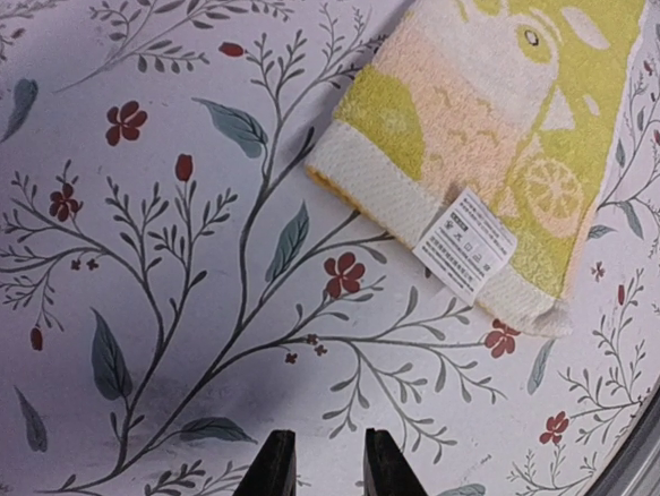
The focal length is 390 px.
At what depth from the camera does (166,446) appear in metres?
0.12

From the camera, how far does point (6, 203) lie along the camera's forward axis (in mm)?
108

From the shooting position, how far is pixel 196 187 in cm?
12.4

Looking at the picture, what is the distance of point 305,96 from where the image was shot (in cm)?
13.4

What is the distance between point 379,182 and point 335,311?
0.05m

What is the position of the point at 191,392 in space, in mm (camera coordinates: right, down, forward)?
(-47, 49, 120)

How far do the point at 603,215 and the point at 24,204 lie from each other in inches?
10.20

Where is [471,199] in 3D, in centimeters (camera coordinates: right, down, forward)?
(5.0, -1.7, 12.9)

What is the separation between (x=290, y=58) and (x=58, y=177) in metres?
0.10

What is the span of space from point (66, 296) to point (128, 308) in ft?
0.08

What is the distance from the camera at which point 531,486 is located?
147 millimetres

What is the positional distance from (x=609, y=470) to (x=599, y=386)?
0.07m

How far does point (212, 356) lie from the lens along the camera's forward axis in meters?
0.12

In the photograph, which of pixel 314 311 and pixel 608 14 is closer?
pixel 314 311

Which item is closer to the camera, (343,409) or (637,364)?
(343,409)

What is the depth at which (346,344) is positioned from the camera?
0.13 m

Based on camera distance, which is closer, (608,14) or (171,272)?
(171,272)

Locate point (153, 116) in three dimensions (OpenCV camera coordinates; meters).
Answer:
(-0.063, -0.047, 0.122)

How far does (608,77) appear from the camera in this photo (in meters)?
0.17

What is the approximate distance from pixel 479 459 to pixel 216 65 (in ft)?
0.63

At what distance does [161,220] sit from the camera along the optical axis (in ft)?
0.40
